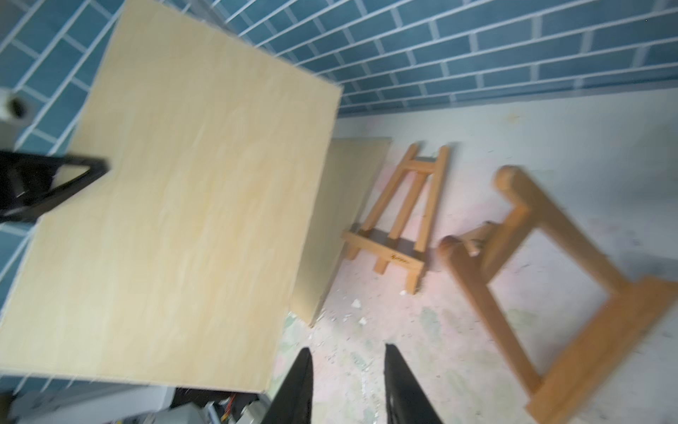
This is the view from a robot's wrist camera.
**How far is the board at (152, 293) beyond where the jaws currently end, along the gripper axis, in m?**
About 0.149 meters.

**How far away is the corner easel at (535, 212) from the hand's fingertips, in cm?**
About 18.7 centimeters.

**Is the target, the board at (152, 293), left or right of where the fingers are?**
Left.

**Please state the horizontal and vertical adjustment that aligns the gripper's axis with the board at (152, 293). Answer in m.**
0.226 meters left, 0.109 meters down.

